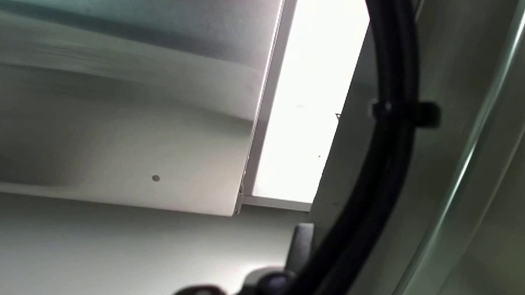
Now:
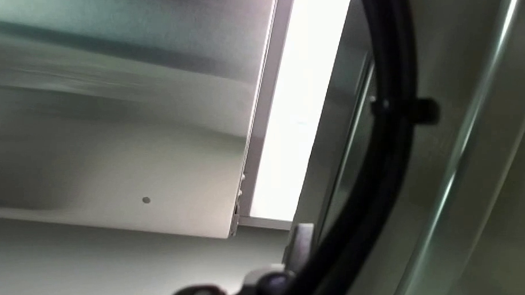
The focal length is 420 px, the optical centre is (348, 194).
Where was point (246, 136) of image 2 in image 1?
[253, 119]
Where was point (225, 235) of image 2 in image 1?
[230, 213]
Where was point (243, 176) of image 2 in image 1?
[248, 157]
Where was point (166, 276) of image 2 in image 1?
[170, 251]
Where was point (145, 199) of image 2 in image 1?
[155, 177]
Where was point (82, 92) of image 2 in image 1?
[95, 72]
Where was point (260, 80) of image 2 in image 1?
[267, 65]
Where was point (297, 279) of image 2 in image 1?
on the gripper
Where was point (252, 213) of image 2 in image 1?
[255, 192]
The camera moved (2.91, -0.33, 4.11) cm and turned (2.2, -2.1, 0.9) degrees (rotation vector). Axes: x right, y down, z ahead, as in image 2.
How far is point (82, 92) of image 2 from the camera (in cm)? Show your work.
In image 1: (95, 72)
Lens distortion: small
Corrected for the turn = (95, 72) rotated by (-2.2, 2.1, -0.9) degrees = (116, 95)
Shift in x = 116 - 82 = 34 px
Pixels from centre = 116 - 348 = -232 px
Depth = (focal length * move right - pixels from centre * move ahead) / shift = (420 * 2.91 - (-232) * 4.11) / 34 = (1222.2 - (-953.52)) / 34 = 2175.72 / 34 = 64.0 cm
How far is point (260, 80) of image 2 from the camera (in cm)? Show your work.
In image 1: (267, 65)
Lens distortion: small
Corrected for the turn = (267, 65) rotated by (-2.2, 2.1, -0.9) degrees = (282, 84)
Shift in x = 282 - 260 = 22 px
Pixels from centre = 282 - 348 = -66 px
Depth = (focal length * move right - pixels from centre * move ahead) / shift = (420 * 2.91 - (-66) * 4.11) / 22 = (1222.2 - (-271.26)) / 22 = 1493.46 / 22 = 67.9 cm
